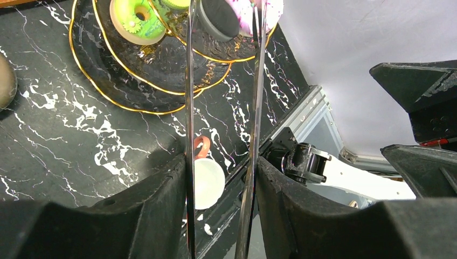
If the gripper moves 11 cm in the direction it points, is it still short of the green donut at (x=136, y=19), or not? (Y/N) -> Y.
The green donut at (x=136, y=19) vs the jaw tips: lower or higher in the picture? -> Higher.
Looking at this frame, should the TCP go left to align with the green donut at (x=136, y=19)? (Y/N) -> Y.
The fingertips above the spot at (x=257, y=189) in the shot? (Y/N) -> Y.
